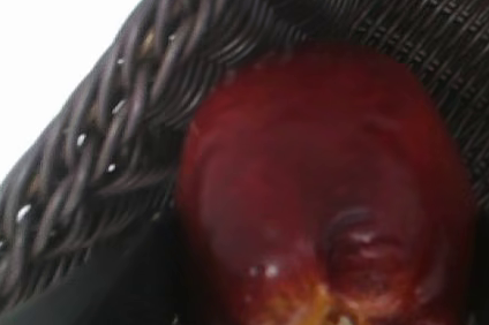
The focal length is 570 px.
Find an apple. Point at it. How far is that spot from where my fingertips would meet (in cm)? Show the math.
Where the fingertips would meet: at (323, 249), depth: about 12.0 cm
Apple: at (324, 199), depth: about 9.5 cm
Forward = object depth - fingertip depth = 9.5 - 12.0 = -2.5 cm
Right of the fingertips: about 0.0 cm
Down from the fingertips: about -1.5 cm
Distance = sqrt(forward^2 + right^2 + down^2) = sqrt((-2.5)^2 + 0.0^2 + (-1.5)^2) = 2.9 cm
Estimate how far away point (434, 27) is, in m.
0.209
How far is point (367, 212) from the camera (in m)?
0.094
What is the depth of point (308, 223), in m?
0.093
